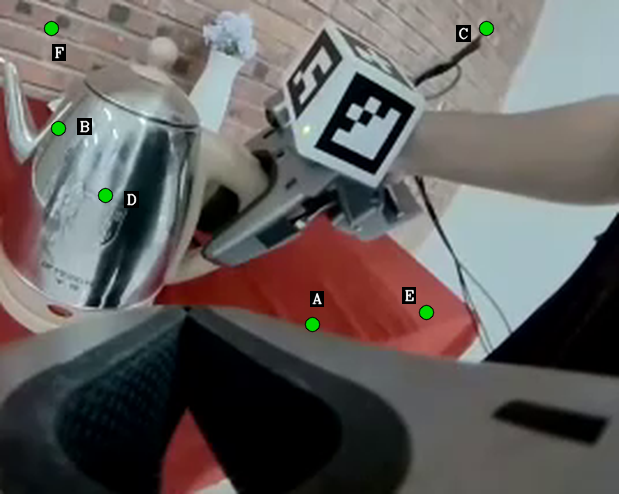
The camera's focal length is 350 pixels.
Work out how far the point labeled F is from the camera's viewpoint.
Close to 17.8 inches.
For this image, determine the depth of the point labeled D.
7.6 inches.
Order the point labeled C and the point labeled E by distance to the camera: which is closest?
The point labeled E is the nearer one.
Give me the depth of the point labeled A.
Roughly 18.7 inches from the viewpoint.
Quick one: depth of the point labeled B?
It's 7.1 inches away.
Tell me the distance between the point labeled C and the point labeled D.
Estimated: 61.6 inches.
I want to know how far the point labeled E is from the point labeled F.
About 35.7 inches.
